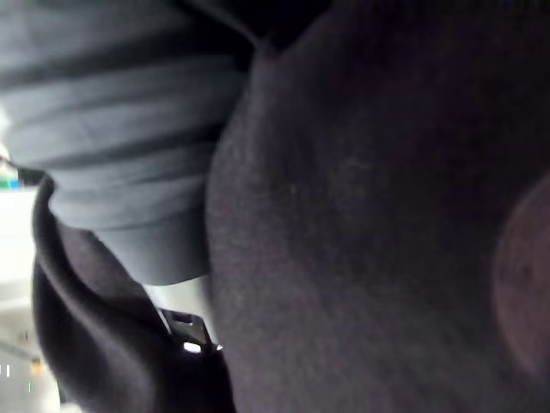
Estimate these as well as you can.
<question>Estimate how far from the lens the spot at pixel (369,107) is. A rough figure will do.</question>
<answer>~6 cm</answer>
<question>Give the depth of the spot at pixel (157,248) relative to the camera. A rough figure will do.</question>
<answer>~6 cm</answer>
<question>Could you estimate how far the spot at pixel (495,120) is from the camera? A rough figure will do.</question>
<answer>~5 cm</answer>
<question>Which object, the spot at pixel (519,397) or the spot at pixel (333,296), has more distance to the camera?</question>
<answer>The spot at pixel (333,296)</answer>
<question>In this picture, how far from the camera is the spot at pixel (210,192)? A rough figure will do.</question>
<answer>~6 cm</answer>
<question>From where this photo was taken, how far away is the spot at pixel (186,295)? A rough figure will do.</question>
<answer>~7 cm</answer>
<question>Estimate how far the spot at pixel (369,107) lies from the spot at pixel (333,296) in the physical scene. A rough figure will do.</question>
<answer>~5 cm</answer>
